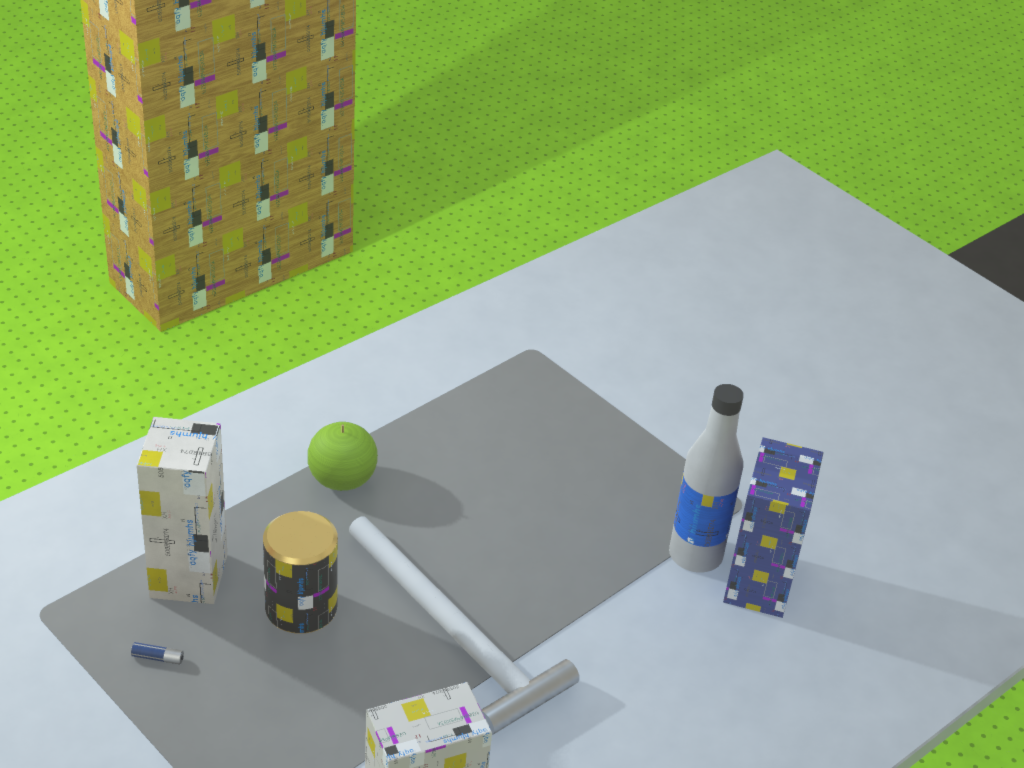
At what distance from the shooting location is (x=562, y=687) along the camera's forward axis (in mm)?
1681

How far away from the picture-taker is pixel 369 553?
1.81 meters

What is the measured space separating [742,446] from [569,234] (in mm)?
1700

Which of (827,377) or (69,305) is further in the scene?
(69,305)

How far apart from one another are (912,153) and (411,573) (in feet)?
8.44

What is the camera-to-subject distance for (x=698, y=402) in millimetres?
2055

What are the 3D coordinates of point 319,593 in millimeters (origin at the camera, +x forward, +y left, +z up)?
(1696, 193, -210)

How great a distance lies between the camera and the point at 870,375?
83.40 inches

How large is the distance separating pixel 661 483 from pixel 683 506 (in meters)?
0.15

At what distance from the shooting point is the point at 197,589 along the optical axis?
173.8 cm

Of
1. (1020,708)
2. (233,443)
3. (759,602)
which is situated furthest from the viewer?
(1020,708)

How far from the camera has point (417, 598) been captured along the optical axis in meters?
1.76

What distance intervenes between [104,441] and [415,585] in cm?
144.2

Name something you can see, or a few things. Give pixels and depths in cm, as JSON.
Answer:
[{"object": "battery", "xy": [157, 653], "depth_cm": 168.1}, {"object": "box", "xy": [773, 526], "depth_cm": 171.9}]

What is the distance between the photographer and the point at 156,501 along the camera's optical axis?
165.9 cm

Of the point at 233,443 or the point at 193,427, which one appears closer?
the point at 193,427

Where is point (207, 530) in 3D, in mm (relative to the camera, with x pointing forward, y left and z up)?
(1681, 302, -145)

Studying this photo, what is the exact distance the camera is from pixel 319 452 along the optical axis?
185.1 centimetres
